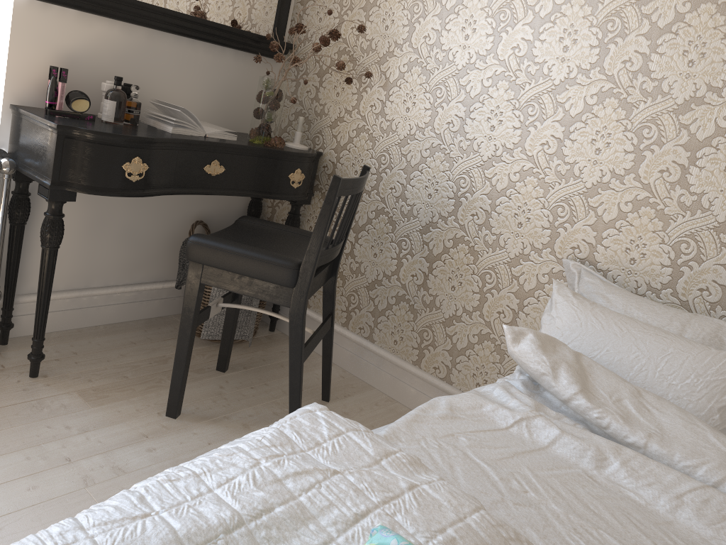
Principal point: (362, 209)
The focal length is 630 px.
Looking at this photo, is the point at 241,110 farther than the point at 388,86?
Yes

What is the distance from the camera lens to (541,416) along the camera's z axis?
4.26ft

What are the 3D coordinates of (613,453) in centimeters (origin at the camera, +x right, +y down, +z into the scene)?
(48, 47, 121)

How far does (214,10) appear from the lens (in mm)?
2473

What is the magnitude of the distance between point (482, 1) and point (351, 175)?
32.8 inches

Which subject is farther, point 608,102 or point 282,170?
point 282,170

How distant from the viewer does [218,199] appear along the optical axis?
2745mm

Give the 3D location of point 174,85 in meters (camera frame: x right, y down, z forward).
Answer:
(-0.73, -0.48, 2.44)

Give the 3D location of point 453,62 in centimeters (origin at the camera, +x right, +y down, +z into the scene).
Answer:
(32, -52, 223)

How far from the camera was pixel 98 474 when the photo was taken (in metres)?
1.62

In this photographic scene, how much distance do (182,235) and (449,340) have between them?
121 centimetres

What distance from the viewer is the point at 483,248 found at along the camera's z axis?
2150 millimetres

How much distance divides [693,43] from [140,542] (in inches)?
69.3

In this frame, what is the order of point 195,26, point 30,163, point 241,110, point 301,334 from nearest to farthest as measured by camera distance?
point 301,334 < point 30,163 < point 195,26 < point 241,110

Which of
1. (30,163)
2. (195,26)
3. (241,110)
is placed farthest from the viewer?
(241,110)

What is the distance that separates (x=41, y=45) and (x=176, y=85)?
52 centimetres

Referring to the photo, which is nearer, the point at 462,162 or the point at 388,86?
the point at 462,162

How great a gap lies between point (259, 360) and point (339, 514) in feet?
5.52

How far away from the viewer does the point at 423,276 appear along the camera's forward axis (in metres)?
2.31

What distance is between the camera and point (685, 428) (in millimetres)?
1290

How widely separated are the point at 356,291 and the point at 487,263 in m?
0.61

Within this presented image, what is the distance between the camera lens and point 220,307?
2124 millimetres

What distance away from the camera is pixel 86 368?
2123mm
